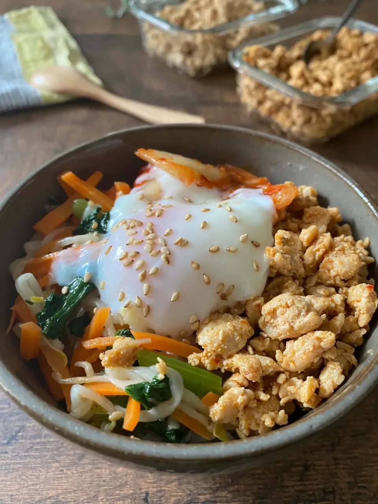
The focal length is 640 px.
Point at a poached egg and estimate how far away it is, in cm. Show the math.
Location: (175, 253)
Opposite edges: (56, 282), (271, 228)
Size in the image = √((271 - 56)² + (282 - 228)²) = 222 px
Physical size ≈ 9.6 cm
Depth = focal length × physical size / size in the image = 640 × 9.6 / 222 = 27.7 cm
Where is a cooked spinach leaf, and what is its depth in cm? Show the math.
Location: (62, 308)
Opposite edges: (42, 331), (84, 282)
Size in the image = √((84 - 42)² + (331 - 282)²) = 65 px
Physical size ≈ 2.8 cm
Depth = focal length × physical size / size in the image = 640 × 2.8 / 65 = 27.6 cm
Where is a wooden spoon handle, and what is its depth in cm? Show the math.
Location: (147, 111)
Opposite edges: (95, 97), (202, 123)
Size in the image = √((202 - 95)² + (123 - 97)²) = 110 px
Physical size ≈ 7.4 cm
Depth = focal length × physical size / size in the image = 640 × 7.4 / 110 = 43.1 cm
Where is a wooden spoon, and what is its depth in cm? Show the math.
Location: (101, 95)
Opposite edges: (34, 73), (204, 122)
Size in the image = √((204 - 34)² + (122 - 73)²) = 177 px
Physical size ≈ 12.2 cm
Depth = focal length × physical size / size in the image = 640 × 12.2 / 177 = 44.1 cm
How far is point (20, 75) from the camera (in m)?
0.46
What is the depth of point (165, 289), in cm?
27.1
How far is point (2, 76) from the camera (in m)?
0.46
